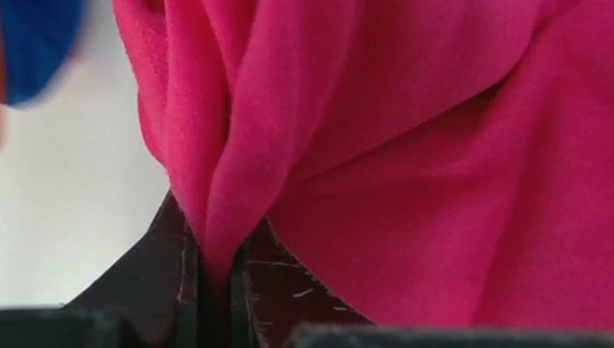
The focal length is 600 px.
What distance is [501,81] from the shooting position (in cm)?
16.6

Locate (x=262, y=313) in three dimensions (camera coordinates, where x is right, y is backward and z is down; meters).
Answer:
(-0.006, -0.077, 0.017)

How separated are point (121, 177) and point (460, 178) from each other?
5.25 inches

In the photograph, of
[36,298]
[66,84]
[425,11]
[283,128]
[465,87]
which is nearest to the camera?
[283,128]

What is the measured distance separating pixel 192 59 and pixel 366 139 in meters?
0.055

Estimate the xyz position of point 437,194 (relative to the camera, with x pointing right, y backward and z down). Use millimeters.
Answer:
(34, -166, 5)

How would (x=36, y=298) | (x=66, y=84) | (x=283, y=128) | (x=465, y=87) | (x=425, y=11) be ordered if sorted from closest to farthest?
(x=283, y=128) → (x=425, y=11) → (x=465, y=87) → (x=66, y=84) → (x=36, y=298)

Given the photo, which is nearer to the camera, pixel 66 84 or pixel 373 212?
pixel 373 212

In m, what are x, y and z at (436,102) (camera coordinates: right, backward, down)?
(0.031, -0.154, -0.018)

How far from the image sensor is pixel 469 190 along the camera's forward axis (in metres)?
0.167

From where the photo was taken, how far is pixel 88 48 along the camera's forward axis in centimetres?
22.8

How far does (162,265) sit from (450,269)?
3.76 inches

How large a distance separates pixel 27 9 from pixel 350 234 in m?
0.118

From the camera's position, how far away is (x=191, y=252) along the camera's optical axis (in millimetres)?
99

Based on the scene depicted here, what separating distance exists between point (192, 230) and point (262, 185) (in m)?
0.015

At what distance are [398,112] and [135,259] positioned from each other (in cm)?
7.8

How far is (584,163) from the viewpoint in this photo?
163 mm

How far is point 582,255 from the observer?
165 millimetres

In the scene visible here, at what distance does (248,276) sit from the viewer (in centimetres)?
9.1

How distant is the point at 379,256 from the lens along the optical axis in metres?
0.164

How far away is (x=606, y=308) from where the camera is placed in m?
0.164
